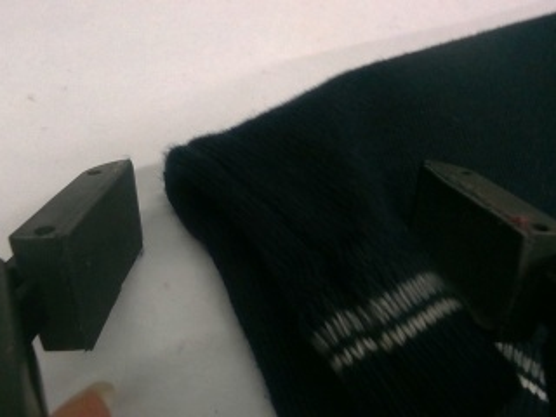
[request] How far back from the lens is pixel (87, 228)? Reply in plain English.
[reply] 7.2cm, roughly.
[request] what is distance of the white sheet at (19, 86) to the camera
Reply in plain English.
[reply] It's about 11.3cm away.
[request] What is the distance between the camera and pixel (155, 193)? Reply in plain English.
[reply] I'd estimate 10.5cm.
